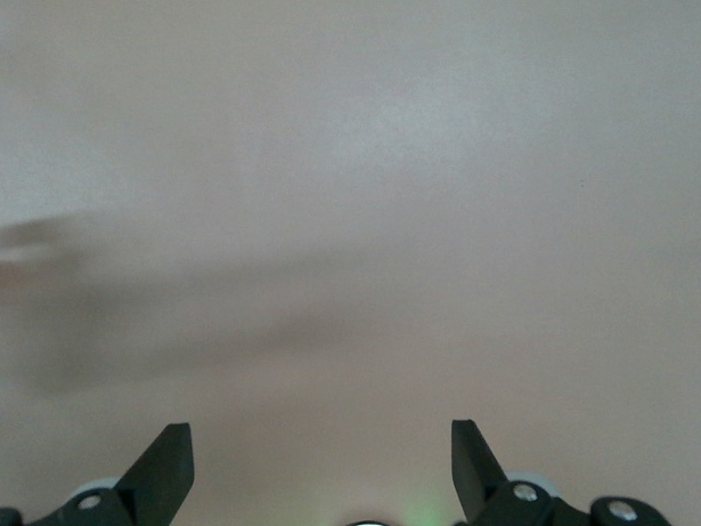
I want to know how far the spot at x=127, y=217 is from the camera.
24.6 inches.

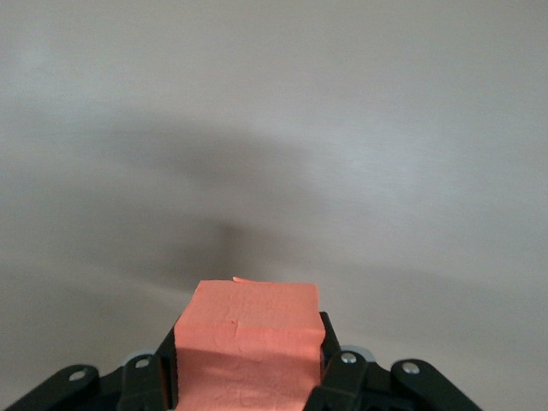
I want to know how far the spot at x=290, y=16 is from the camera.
10.6 inches.

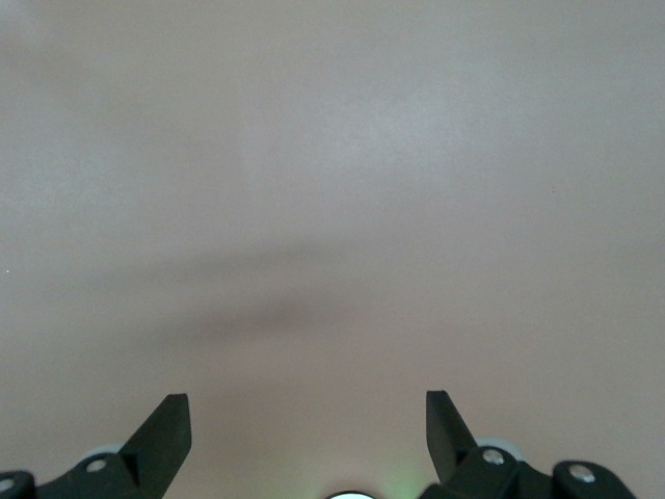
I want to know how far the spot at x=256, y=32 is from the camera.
22.9 inches.

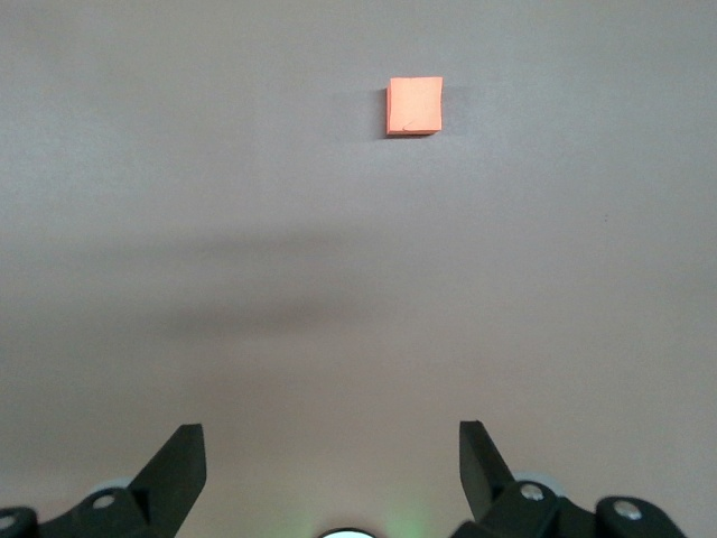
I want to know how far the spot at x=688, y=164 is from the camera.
22.4 inches.

